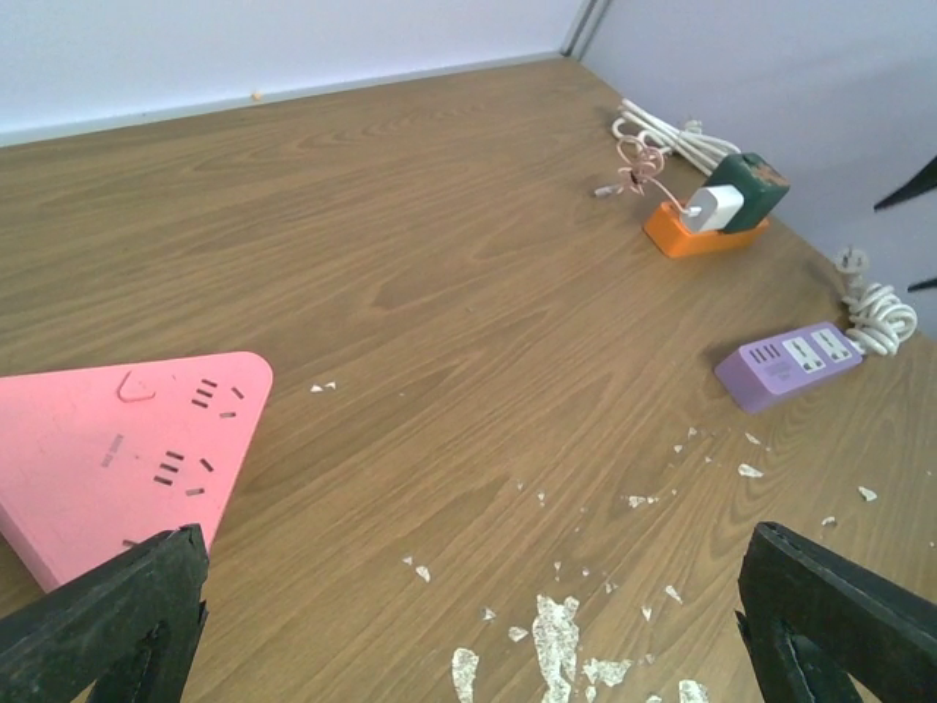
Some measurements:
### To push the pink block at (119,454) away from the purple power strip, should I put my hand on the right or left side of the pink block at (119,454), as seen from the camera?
Right.

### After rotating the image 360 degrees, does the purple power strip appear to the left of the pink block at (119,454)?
No.

